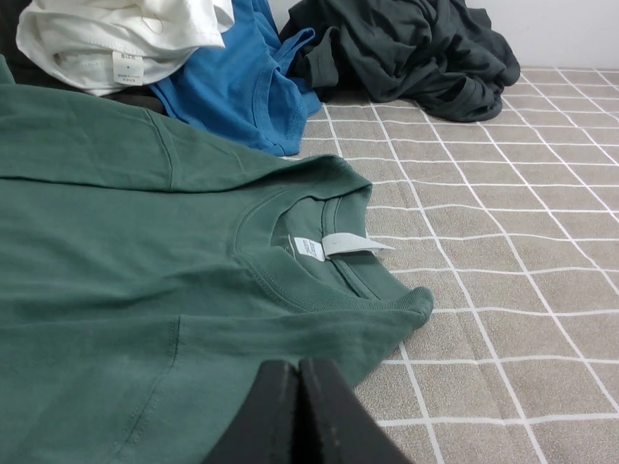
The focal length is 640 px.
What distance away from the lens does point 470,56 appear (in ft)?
2.106

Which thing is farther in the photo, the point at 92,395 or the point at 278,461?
the point at 92,395

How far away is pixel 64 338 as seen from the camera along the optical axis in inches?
12.79

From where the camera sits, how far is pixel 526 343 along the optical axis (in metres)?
0.359

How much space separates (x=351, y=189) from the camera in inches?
18.99

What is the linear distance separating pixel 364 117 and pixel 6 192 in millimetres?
327

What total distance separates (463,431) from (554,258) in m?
0.177

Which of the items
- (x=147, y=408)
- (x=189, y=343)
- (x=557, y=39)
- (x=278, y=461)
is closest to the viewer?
(x=278, y=461)

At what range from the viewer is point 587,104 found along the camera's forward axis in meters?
0.688

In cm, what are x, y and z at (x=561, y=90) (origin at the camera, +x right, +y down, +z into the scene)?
(27.5, -15.5, 72.2)

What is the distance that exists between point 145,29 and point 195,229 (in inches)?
8.81

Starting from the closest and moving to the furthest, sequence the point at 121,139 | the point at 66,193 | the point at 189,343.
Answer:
the point at 189,343 → the point at 66,193 → the point at 121,139

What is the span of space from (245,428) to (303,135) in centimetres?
47.9

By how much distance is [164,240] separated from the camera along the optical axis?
1.340 feet

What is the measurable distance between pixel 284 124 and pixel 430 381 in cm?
29.5

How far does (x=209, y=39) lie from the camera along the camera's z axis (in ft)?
1.808

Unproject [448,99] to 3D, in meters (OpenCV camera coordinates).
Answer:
(0.136, -0.130, 0.638)

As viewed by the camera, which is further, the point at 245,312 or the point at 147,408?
the point at 245,312

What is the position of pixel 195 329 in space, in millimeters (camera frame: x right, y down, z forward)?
(-61, 52, 337)

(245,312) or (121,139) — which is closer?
(245,312)

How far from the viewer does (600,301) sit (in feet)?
1.306

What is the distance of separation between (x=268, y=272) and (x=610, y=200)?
291 millimetres

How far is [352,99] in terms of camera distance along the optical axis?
0.650 meters
